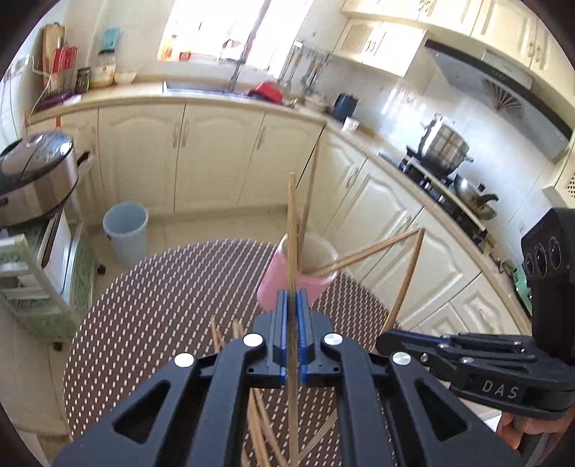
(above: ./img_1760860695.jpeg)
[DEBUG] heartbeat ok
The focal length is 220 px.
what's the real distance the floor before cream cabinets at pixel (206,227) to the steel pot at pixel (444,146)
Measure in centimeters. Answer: Around 145.9 cm
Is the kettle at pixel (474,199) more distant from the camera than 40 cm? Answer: Yep
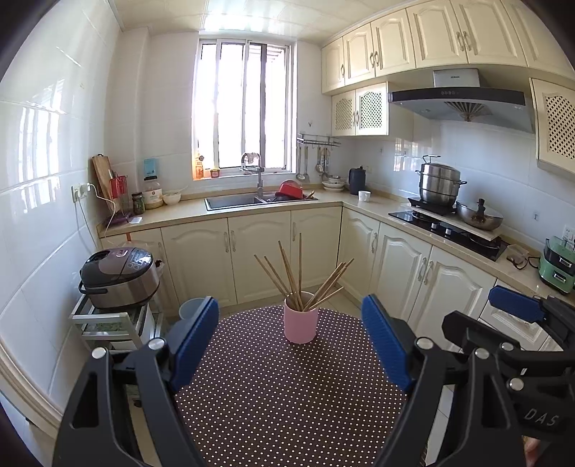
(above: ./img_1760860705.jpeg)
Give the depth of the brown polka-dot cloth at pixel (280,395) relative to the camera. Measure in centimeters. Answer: Around 36.9 cm
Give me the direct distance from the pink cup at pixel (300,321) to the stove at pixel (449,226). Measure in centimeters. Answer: Around 103.4 cm
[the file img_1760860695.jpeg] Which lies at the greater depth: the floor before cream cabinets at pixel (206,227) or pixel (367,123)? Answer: Pixel (367,123)
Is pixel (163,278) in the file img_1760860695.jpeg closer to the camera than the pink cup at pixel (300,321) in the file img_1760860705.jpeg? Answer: Yep
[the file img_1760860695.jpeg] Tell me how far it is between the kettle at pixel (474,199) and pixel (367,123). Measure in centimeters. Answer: Around 117.7 cm
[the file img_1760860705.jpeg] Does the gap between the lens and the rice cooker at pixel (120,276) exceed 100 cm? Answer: Nope
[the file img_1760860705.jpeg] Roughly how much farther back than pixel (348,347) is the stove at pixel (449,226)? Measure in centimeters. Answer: Around 50.1 cm
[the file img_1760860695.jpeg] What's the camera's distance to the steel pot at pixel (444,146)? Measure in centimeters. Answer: Around 86.8 cm
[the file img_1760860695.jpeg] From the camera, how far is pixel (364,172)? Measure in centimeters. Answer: Around 109.9 cm
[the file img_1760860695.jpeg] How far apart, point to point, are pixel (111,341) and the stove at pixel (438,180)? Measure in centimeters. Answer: Around 131.8 cm
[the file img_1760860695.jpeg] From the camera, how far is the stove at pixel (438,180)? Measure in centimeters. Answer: Around 92.5 cm
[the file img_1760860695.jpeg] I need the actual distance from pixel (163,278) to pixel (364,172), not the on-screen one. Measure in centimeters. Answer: Around 108.9 cm
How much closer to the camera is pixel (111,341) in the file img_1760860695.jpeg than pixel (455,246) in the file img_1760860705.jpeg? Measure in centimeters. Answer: 65.2 cm
